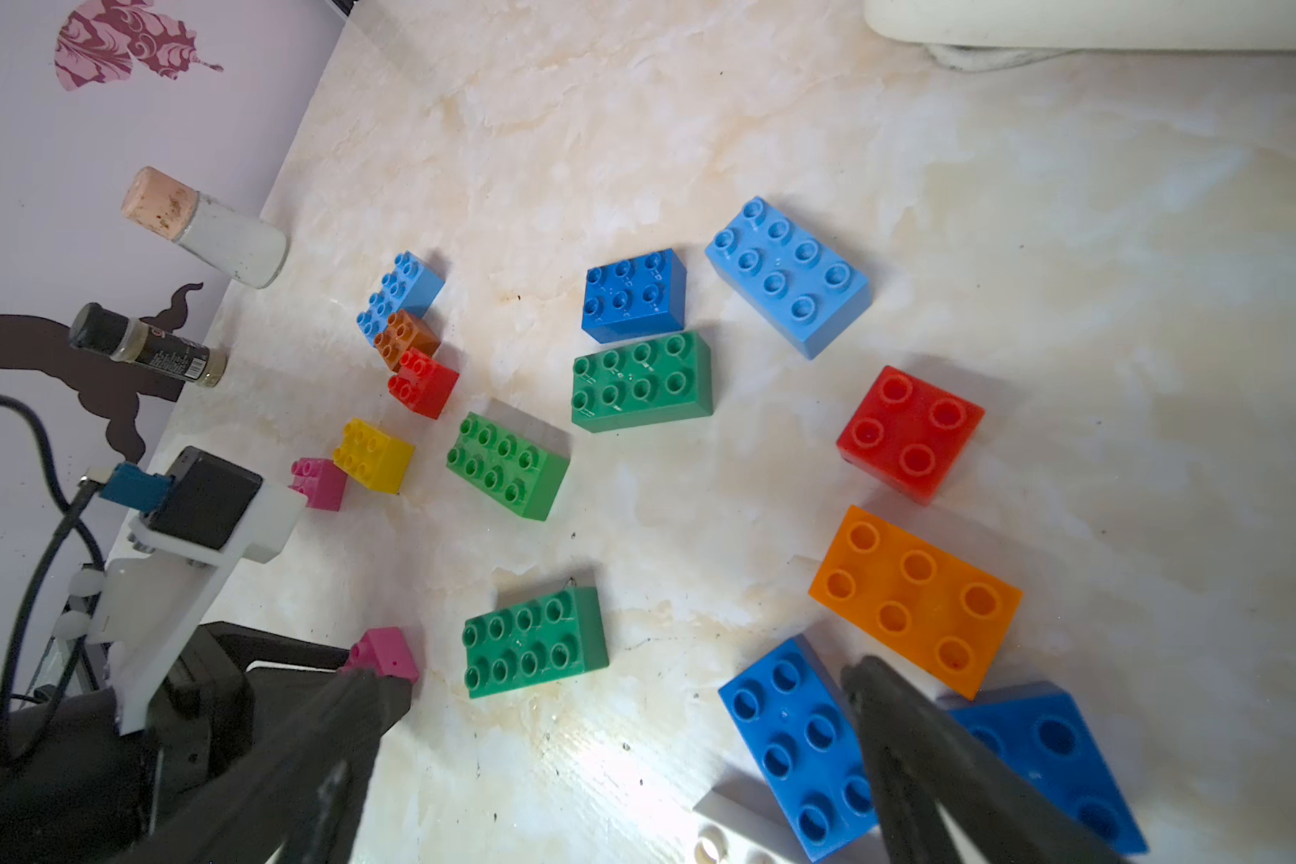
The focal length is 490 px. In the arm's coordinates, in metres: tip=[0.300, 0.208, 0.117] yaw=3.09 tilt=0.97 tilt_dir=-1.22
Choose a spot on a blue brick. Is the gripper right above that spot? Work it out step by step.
Blue brick: at (792, 741)
Spot straight below the gripper: (750, 674)
Gap right in the picture ≈ 0.012 m
Gap up in the picture ≈ -0.017 m
Picture right, in the arm's axes = (cos(yaw), sin(yaw)) = (cos(3.09), sin(3.09)) = (-0.999, 0.052)
Picture up, in the arm's axes = (-sin(yaw), cos(yaw)) = (-0.052, -0.999)
Move = gap right × picture right + gap up × picture up = 0.012 × (-0.999, 0.052) + (-0.017) × (-0.052, -0.999) = (-0.011, 0.018) m
Goal = tip + move = (0.300, 0.208) + (-0.011, 0.018) = (0.289, 0.226) m
Length of the move = √((-0.011)² + 0.018²) = 0.021 m
Lined up (within 0.02 m)? 0.021 ≥ 0.02, so no
